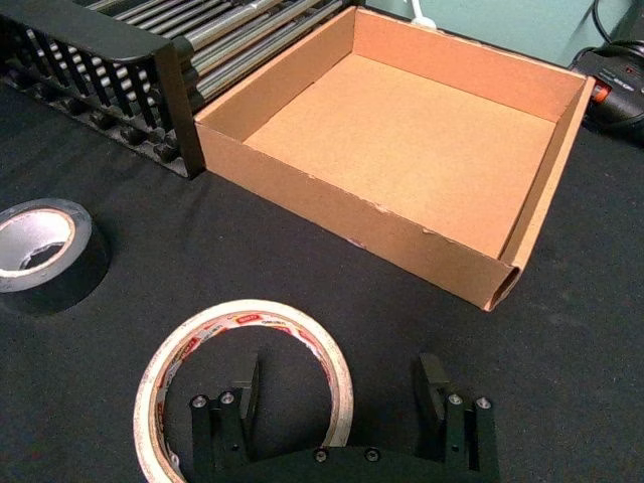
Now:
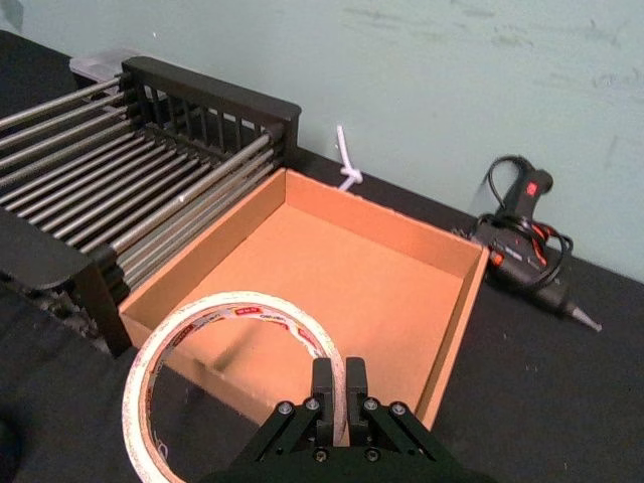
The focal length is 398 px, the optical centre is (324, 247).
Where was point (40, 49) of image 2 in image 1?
out of view
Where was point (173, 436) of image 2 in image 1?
[257, 245]
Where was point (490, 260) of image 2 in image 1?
[593, 95]
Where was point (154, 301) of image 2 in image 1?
[228, 122]
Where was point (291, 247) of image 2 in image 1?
[363, 90]
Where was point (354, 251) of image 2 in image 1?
[432, 95]
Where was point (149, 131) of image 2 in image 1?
out of view
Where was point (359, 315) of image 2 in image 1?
[442, 150]
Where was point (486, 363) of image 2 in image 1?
[586, 197]
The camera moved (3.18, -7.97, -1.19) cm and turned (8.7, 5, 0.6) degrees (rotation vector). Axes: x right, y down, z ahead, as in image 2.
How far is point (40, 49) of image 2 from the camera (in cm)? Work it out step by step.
Match in image 1: out of view, so can't triangulate
Estimated depth ≈ 66.0 cm
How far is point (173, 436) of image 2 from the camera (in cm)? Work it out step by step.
Match in image 1: (257, 245)
Lens distortion: small
With the camera's turn undone = (257, 245) rotated by (-8.7, -5, -0.6) degrees = (220, 307)
Parallax in y = 307 − 436 = -129 px
Pixels from centre = 307 − 247 = 60 px
Depth = (focal length × move down − pixels from centre × move ahead) ÷ parallax = (398 × (-7.97) − 60 × (-1.19)) ÷ (-129) = (-3172.06 − (-71.4)) ÷ (-129) = -3100.66 ÷ (-129) = 24.0 cm
